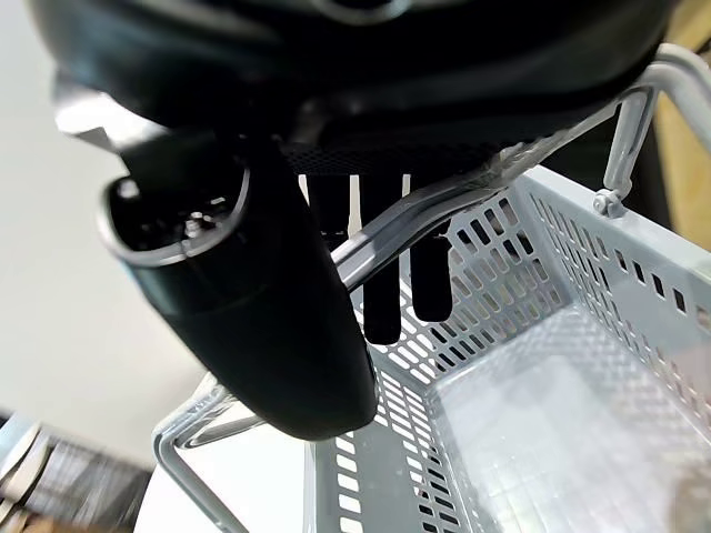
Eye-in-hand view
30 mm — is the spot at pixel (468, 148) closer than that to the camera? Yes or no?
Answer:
No.
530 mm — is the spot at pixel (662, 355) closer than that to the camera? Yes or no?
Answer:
Yes.
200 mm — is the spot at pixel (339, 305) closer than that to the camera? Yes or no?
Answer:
Yes.
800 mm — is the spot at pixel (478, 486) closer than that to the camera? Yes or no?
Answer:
Yes.
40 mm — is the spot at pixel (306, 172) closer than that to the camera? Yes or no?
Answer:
No.
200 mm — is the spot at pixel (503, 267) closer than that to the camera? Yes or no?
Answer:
No.
